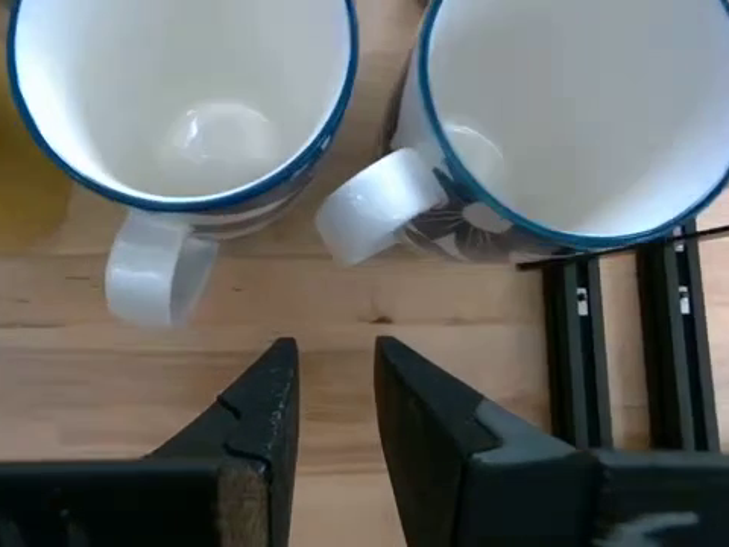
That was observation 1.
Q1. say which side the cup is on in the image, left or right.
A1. left

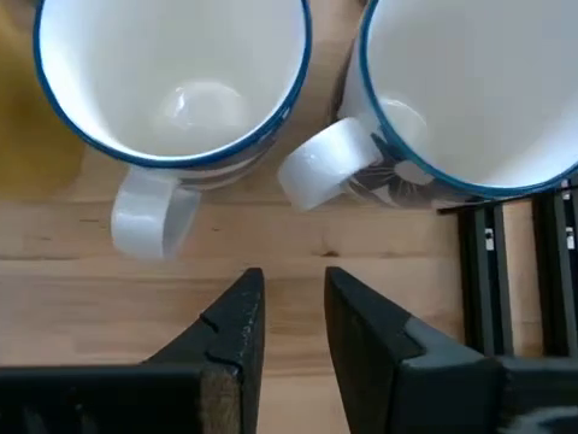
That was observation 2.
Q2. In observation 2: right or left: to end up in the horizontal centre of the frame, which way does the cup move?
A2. right

